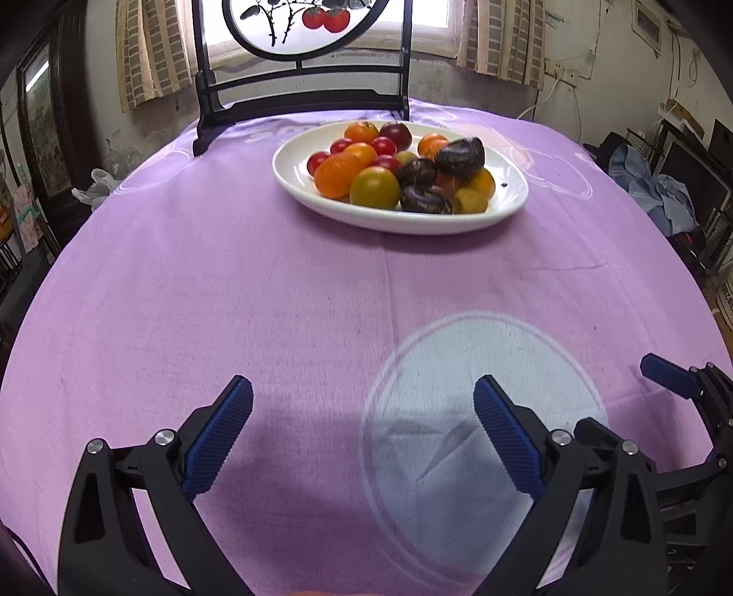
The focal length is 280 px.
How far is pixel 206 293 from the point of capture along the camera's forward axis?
6.88 inches

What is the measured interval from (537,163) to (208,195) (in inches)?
17.38

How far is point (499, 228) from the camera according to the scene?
0.23 metres

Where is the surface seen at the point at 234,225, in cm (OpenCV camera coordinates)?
(-11.2, -6.6, 22.2)

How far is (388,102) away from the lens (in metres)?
0.38

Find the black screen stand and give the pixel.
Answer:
(303, 99)

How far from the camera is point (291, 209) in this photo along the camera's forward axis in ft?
0.77

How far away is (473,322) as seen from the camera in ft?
0.54

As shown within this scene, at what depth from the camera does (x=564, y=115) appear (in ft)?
2.55

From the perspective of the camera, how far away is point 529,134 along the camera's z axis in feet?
1.34

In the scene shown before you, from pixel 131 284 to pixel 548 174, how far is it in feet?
1.66

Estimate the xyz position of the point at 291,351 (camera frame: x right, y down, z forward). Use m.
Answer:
(-0.040, 0.028, 0.152)

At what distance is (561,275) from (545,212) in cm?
10.4

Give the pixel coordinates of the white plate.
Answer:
(509, 202)

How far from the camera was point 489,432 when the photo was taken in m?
0.09

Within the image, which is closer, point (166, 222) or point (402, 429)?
point (402, 429)

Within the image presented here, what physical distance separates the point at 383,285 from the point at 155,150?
135.3 cm

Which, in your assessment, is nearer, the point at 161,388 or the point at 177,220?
the point at 161,388

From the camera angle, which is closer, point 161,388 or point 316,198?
point 161,388
